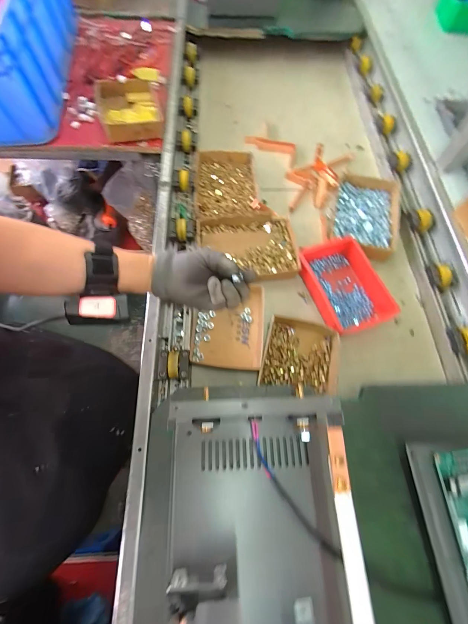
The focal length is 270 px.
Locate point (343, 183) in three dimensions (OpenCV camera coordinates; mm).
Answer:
(283, -331, 708)

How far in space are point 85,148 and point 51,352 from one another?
543mm

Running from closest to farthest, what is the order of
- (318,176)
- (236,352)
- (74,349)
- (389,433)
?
(389,433) → (74,349) → (236,352) → (318,176)

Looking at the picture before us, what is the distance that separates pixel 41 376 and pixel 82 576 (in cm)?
73.9

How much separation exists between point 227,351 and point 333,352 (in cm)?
21.2

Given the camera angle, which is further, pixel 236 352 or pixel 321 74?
pixel 321 74

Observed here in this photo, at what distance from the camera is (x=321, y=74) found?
94.5cm

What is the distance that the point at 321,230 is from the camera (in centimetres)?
66.3

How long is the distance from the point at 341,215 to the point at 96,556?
3.671 ft

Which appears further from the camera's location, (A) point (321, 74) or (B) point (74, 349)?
(A) point (321, 74)

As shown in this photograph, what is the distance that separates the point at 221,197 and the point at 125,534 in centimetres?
67.1

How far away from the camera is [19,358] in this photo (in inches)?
14.06

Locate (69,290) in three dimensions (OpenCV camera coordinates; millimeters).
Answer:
(-195, -26, 324)

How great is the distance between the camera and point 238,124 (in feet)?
2.80

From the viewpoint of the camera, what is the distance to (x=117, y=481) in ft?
3.69

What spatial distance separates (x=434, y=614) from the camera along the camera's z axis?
34.0 centimetres

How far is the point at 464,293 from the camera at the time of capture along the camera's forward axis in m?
0.56

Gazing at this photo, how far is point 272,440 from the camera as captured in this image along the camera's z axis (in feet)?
1.33

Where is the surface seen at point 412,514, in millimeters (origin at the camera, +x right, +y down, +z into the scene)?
(248, 281, 380)

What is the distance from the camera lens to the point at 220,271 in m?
0.37

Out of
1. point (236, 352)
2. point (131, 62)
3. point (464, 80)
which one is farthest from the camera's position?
point (464, 80)

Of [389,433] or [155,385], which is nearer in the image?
[389,433]

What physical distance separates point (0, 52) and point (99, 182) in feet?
1.64
